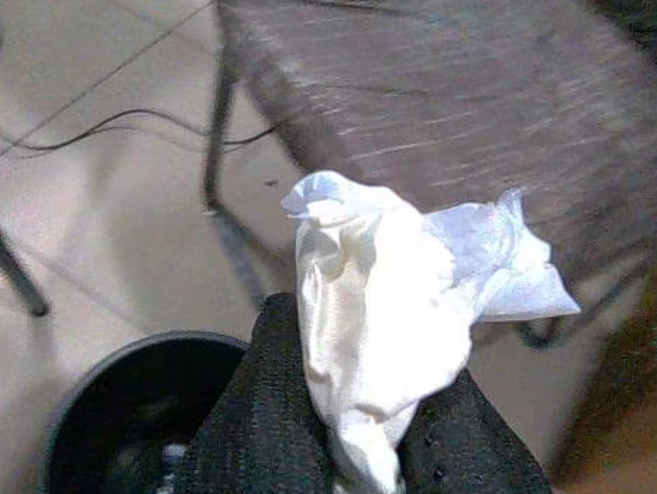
(1) Is pixel (28, 291) set back farther from the camera than pixel (119, 233)? Format: JSON
Solution: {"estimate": false}
(2) Is pixel (9, 381) set back farther from the camera than pixel (346, 93)? Format: JSON
Solution: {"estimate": true}
(3) Is pixel (577, 364) set back farther from the camera than pixel (110, 469)? Format: JSON
Solution: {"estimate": true}
(4) How far back from the lens is pixel (78, 338)? Report lengths in millimeters. Format: JSON
Solution: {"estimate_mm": 765}
(5) How far apart, point to point, are pixel (9, 381) and pixel (577, 364)? Report lengths in millimeters. Format: JSON
Solution: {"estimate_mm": 800}
